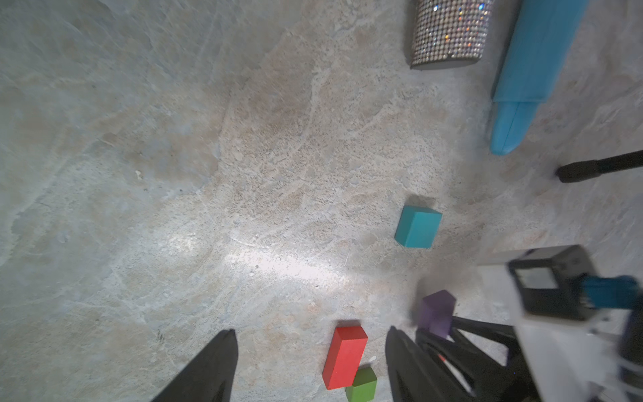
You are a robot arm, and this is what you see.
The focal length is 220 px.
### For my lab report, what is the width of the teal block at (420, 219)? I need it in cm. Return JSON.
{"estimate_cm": 3}

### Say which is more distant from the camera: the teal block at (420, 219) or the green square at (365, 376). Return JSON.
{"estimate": "green square"}

